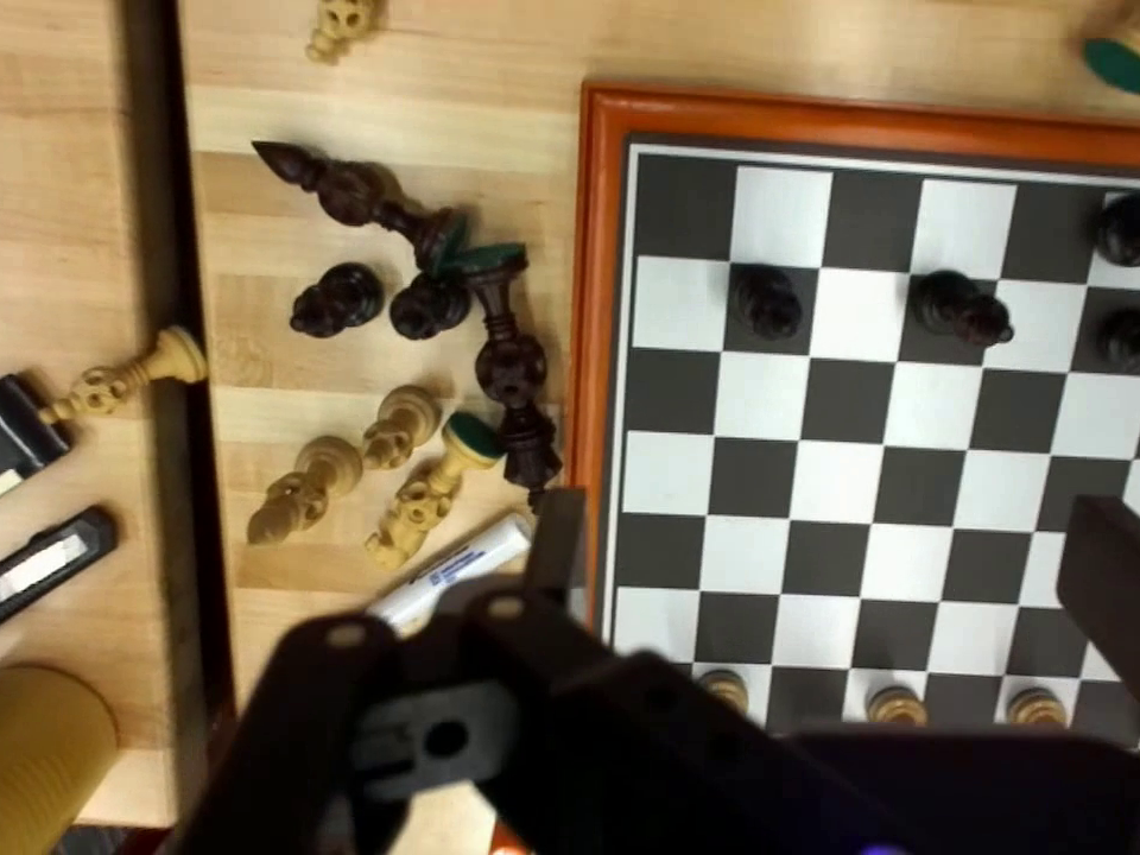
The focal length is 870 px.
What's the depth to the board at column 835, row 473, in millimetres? 403 mm
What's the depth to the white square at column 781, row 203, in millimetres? 363 mm
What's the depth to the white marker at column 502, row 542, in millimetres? 415 mm
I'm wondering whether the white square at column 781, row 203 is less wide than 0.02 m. no
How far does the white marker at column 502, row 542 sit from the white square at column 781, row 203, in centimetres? 20.1 cm
